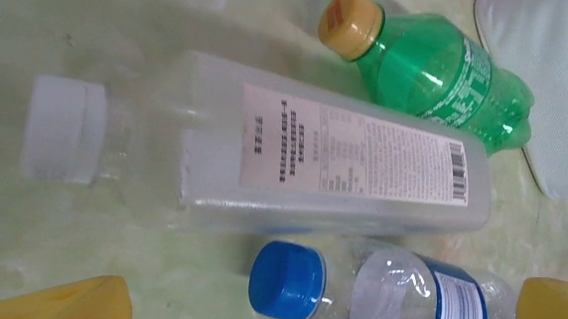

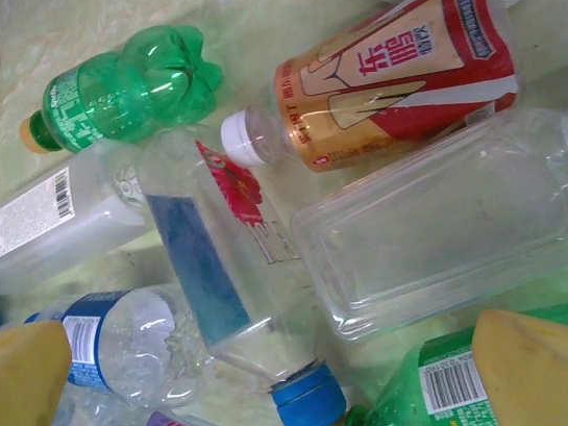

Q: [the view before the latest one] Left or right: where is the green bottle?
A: right
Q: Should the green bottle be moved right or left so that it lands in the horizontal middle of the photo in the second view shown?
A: right
